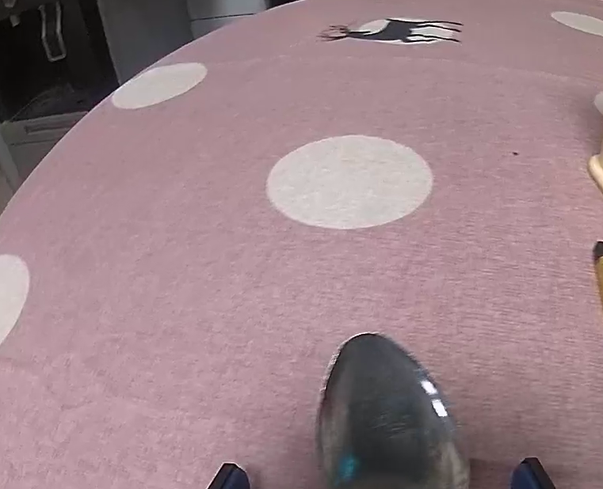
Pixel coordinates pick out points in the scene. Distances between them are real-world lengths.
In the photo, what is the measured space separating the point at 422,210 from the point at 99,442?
0.144 meters

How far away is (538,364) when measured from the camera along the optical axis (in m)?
0.130

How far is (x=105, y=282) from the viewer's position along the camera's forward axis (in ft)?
0.611

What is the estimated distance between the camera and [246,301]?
166 millimetres

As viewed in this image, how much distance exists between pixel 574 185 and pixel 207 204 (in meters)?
0.161

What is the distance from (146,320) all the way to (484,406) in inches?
4.62

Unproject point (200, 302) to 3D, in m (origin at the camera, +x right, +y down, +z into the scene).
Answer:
(-0.036, 0.020, 0.169)

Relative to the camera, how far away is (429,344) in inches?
5.59

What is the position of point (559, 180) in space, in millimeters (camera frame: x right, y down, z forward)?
(112, -33, 194)

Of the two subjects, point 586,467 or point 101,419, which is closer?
point 586,467

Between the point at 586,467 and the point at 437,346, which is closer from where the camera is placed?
the point at 586,467

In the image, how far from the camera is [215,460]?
12.5cm

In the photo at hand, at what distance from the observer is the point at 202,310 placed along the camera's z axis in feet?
0.545

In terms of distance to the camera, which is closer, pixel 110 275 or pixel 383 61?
pixel 110 275

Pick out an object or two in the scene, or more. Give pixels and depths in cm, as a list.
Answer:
- pink dotted tablecloth (220,255): 18.5 cm
- metal spoon (392,445): 10.0 cm

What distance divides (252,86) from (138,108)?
7.8 cm

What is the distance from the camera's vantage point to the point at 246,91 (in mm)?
293

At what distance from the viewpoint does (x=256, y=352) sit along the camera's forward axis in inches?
5.90
